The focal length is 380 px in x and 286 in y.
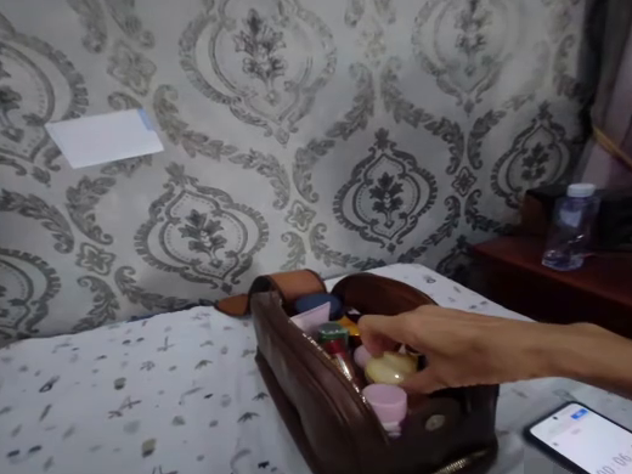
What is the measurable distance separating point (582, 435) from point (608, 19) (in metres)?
0.84

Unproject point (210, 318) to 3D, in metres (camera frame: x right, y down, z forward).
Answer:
(-0.183, 0.189, 0.643)

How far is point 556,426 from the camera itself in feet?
1.15

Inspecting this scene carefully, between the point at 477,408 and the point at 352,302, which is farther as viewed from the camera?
the point at 352,302

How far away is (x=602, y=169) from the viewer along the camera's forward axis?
2.856 feet

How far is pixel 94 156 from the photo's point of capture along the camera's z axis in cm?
54.7

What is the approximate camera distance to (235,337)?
576 millimetres

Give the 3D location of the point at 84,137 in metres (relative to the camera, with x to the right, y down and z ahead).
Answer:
(-0.315, -0.176, 0.534)

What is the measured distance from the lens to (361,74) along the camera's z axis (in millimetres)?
630

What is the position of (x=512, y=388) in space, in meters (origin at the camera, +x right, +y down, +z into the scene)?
(0.222, 0.229, 0.419)

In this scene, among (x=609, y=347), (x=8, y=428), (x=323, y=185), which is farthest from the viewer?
(x=323, y=185)

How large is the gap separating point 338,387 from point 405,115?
60.3 cm

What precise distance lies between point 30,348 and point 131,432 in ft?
1.09

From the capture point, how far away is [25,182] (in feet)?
1.75

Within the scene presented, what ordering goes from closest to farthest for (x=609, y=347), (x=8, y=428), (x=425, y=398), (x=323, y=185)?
(x=609, y=347), (x=425, y=398), (x=8, y=428), (x=323, y=185)

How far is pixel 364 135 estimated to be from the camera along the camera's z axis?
67.2 centimetres

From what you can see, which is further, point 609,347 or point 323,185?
point 323,185

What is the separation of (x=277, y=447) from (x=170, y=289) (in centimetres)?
41.6

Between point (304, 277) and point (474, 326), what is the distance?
11.43 inches

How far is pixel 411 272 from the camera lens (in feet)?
2.39

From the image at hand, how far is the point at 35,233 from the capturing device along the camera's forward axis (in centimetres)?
56.4

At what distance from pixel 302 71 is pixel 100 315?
61.9 centimetres

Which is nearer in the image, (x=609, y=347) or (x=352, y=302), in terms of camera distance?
(x=609, y=347)
